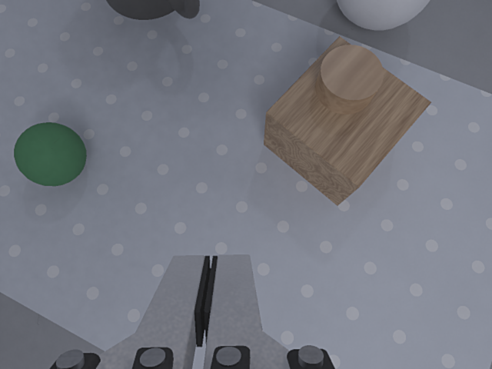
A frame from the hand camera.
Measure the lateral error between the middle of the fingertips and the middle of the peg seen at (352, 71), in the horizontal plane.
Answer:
0.118 meters.
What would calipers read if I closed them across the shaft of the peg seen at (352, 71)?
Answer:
0.032 meters.
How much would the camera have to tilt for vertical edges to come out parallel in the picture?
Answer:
75°.
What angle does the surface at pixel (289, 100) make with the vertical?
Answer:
90°.
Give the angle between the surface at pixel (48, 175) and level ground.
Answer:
63°.
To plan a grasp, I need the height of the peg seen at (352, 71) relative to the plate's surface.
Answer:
0.016 meters.
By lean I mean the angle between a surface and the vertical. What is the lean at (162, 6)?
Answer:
2°.
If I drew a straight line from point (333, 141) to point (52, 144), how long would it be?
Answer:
0.159 meters.
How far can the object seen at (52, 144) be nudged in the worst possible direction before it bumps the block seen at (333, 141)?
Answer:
0.114 meters.
